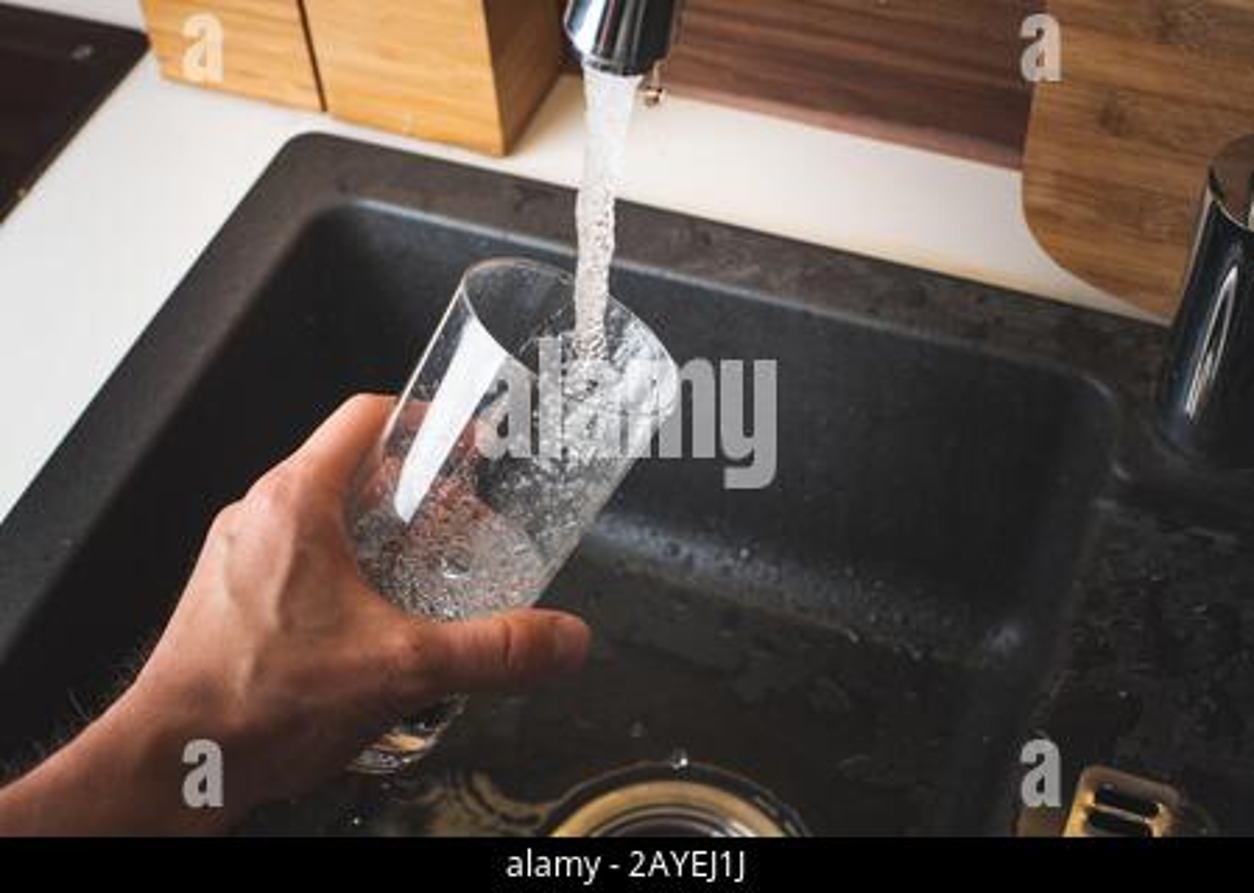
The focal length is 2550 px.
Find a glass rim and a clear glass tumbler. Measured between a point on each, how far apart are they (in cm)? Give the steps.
Glass rim: at (571, 297), depth ≈ 80.3 cm
Clear glass tumbler: at (501, 456), depth ≈ 74.4 cm
Difference in the image plane ≈ 5.3 cm
Depth difference = 80.3 - 74.4 = 5.9 cm
Straight-line distance = sqrt(difference in the image plane^2 + depth difference^2) = sqrt(5.3^2 + 5.9^2) = 7.9 cm
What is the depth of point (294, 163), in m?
0.914
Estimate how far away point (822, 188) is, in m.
0.907
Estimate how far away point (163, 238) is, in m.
0.903
